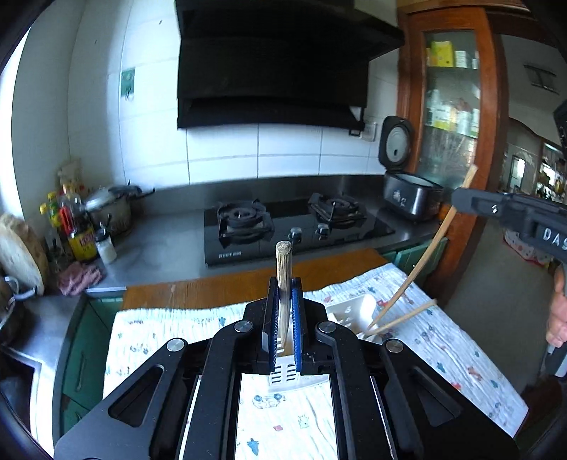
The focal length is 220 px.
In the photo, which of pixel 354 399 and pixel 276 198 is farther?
pixel 276 198

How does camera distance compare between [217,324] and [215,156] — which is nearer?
[217,324]

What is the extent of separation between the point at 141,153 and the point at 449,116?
1.56m

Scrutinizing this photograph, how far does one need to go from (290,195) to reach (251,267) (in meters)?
0.57

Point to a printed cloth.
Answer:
(291, 424)

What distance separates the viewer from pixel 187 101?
715 mm

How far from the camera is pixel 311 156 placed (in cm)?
107.6

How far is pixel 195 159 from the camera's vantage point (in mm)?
897

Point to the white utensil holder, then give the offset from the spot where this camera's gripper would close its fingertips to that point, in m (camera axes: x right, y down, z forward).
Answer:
(351,311), offset (0.106, 0.099, 0.193)

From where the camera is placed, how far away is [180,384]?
0.05 meters

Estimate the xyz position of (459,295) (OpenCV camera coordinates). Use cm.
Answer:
(122.2, 47.4, 112.0)

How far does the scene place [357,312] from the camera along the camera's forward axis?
1.078ft

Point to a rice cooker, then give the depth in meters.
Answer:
(408, 184), 0.895 meters

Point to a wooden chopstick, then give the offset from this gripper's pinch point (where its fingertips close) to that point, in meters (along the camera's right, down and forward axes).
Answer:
(283, 269), offset (-0.001, -0.015, -0.025)

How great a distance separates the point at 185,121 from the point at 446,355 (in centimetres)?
112.7

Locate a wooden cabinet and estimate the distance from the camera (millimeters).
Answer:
(456,116), 770 millimeters

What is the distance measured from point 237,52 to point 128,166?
690mm

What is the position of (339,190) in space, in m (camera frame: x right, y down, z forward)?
(0.299, -0.217, 1.191)

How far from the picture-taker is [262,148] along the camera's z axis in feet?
3.21

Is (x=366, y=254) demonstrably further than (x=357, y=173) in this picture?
No

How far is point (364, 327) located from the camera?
0.32 m

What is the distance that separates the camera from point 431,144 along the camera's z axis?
3.242 ft

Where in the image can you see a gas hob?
(293,226)
